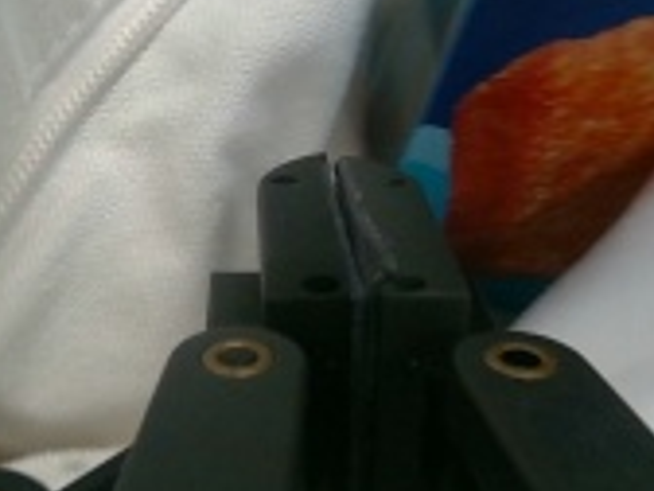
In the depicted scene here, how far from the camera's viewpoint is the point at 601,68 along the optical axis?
0.142 m

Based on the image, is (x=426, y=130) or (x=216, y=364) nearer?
(x=216, y=364)

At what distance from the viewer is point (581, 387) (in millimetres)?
74

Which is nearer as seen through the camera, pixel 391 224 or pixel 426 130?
pixel 391 224

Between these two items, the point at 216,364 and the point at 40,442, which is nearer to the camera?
the point at 216,364

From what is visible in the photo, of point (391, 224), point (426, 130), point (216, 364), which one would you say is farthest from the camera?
point (426, 130)

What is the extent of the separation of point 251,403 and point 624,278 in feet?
0.346

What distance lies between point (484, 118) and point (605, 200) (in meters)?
0.036

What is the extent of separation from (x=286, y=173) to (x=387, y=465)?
1.90 inches

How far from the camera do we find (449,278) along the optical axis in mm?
89

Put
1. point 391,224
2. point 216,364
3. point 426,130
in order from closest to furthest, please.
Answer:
point 216,364 < point 391,224 < point 426,130

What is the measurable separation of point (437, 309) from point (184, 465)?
0.108 feet

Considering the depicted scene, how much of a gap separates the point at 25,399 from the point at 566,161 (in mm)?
110

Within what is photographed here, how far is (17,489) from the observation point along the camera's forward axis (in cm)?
6.3

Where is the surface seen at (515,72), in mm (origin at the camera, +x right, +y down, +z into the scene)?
(31, -28, 141)

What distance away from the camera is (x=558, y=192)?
0.535 feet

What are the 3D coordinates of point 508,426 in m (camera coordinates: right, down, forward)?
(0.015, 0.015, 0.069)

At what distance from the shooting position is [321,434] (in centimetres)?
8.9

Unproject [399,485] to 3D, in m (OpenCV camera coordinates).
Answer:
(0.007, 0.025, 0.089)

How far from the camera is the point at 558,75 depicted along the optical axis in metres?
0.143

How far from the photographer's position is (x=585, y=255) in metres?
0.172

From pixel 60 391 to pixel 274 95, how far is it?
0.070m

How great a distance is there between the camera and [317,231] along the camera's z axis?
0.100 meters
